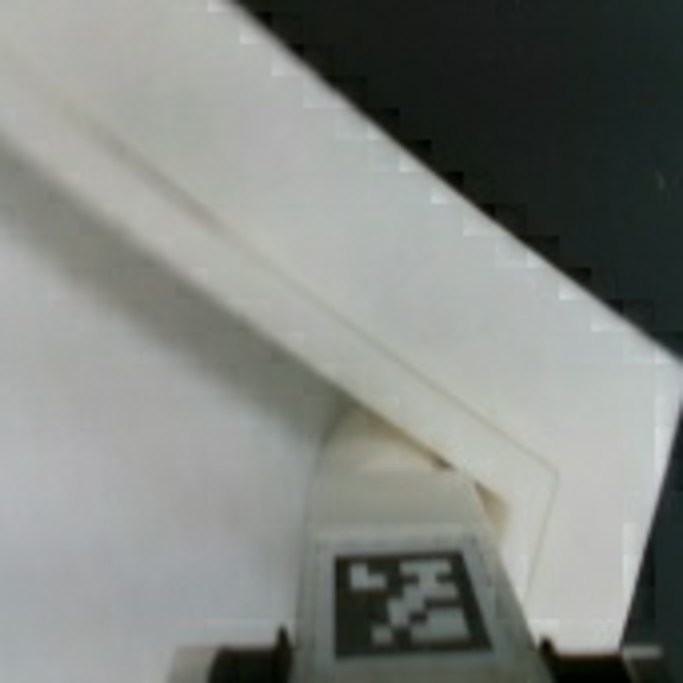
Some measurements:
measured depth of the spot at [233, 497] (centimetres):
14.7
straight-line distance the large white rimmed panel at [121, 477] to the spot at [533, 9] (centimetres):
11.0
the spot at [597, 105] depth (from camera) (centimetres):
14.2
